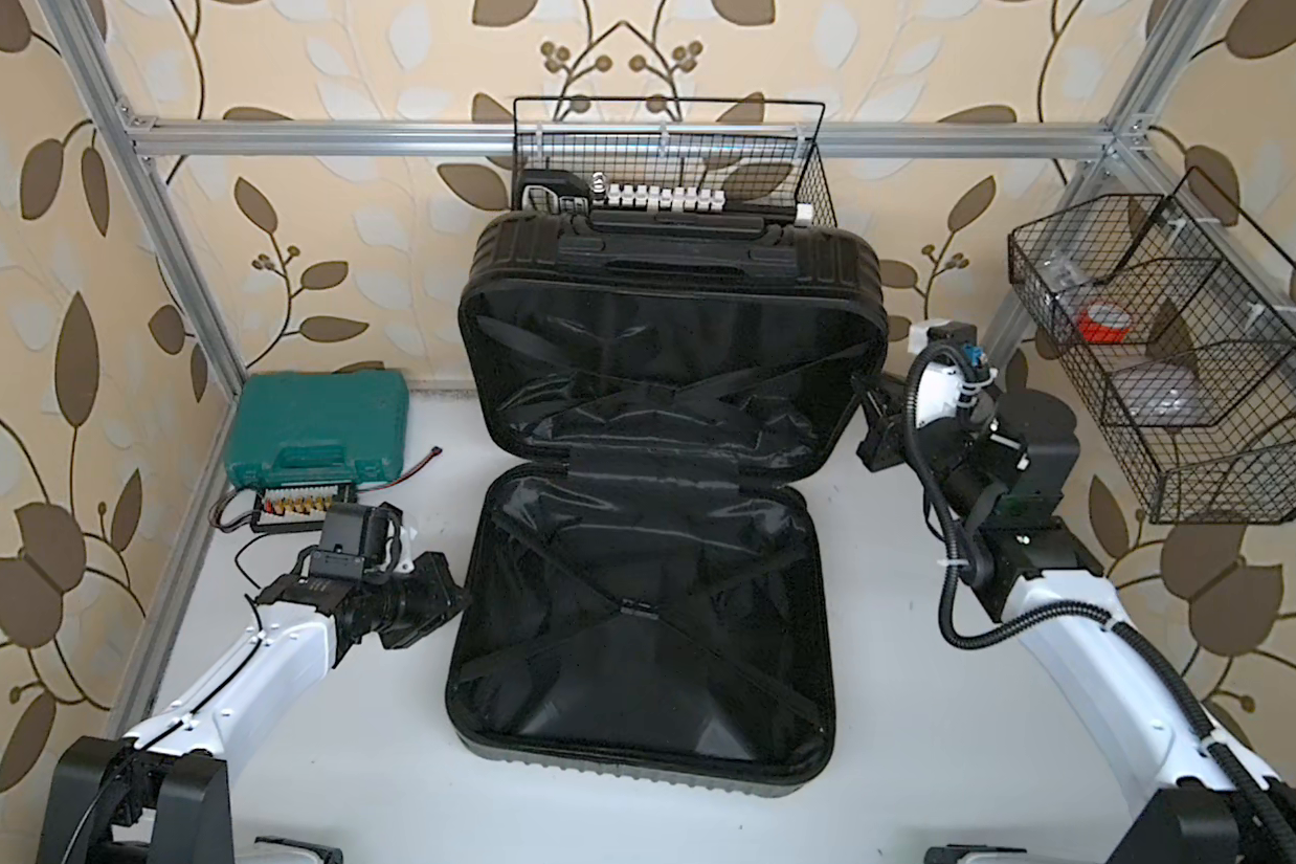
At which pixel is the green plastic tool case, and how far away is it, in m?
(288, 428), 1.133 m
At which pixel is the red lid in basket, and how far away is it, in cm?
(1108, 324), 82.7 cm
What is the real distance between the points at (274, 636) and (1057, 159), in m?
1.067
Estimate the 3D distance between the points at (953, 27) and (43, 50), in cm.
99.5
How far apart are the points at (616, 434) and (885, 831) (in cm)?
55.2
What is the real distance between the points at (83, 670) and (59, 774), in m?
0.520
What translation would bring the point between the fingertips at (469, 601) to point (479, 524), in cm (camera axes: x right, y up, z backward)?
0.5, 8.3, -6.8
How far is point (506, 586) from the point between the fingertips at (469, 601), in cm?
12.1
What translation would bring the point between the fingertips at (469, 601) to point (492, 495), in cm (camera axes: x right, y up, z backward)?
1.7, 11.6, -11.0
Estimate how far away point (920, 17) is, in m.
0.849
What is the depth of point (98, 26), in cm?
86.6
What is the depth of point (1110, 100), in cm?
91.1
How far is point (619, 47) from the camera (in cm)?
87.6
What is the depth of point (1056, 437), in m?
0.582
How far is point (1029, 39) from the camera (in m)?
0.865
